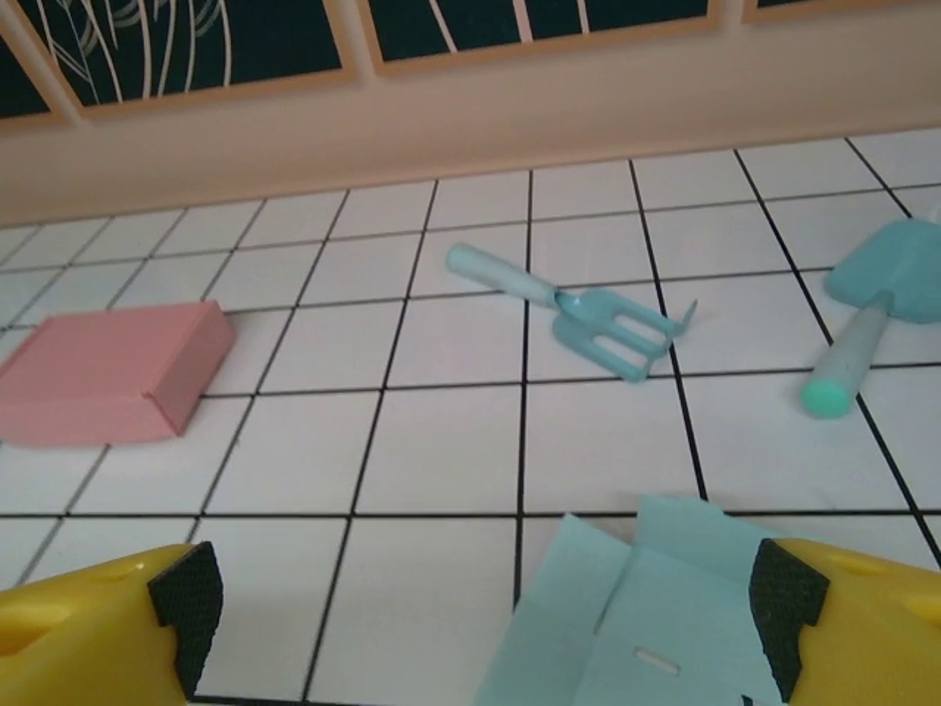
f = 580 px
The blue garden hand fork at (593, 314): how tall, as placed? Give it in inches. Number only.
0.8

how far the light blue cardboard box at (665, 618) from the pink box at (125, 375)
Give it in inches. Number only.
14.7

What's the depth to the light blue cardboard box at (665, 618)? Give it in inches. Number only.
10.7

